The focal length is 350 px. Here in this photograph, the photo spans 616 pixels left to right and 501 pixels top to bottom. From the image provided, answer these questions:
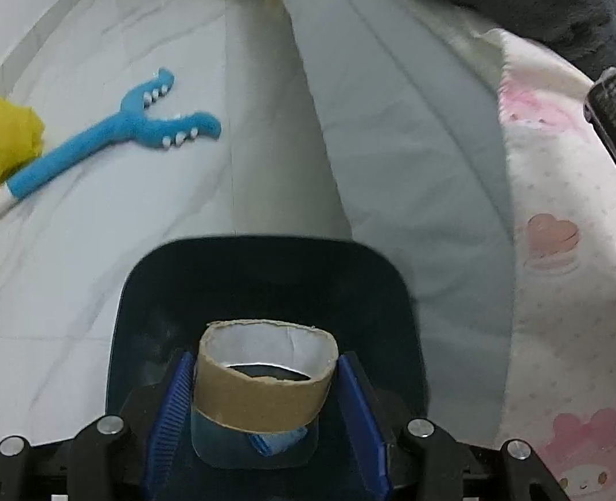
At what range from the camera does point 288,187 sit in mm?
654

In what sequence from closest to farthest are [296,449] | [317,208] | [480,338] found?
[480,338]
[296,449]
[317,208]

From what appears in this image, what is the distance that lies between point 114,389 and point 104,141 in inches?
23.64

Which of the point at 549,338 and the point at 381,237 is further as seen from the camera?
the point at 381,237

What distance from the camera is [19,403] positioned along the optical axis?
375 mm

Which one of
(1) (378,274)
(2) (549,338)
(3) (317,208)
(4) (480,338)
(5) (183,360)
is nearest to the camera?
(5) (183,360)

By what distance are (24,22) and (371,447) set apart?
1394 mm

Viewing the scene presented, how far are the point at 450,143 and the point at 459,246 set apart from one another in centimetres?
7.4

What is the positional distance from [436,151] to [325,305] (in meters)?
0.199

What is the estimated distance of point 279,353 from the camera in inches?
4.75

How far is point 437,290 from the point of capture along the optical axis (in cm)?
24.2

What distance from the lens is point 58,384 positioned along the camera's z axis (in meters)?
0.409

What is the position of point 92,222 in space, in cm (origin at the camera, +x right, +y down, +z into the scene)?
(-38.5, -5.6, 55.0)

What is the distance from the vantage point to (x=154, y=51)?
0.837 m

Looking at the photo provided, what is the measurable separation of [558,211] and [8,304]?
72.0cm

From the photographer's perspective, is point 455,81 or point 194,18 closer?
point 455,81

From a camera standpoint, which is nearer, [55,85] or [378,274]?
[378,274]

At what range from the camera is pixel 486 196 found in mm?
201

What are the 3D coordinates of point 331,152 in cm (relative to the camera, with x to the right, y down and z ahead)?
(3.2, -12.6, 44.5)

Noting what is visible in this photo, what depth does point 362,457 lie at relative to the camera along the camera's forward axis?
0.081 meters

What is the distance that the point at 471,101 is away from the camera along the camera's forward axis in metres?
0.211

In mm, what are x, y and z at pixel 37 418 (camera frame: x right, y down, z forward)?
(-404, 254, 374)

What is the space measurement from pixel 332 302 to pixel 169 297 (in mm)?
163
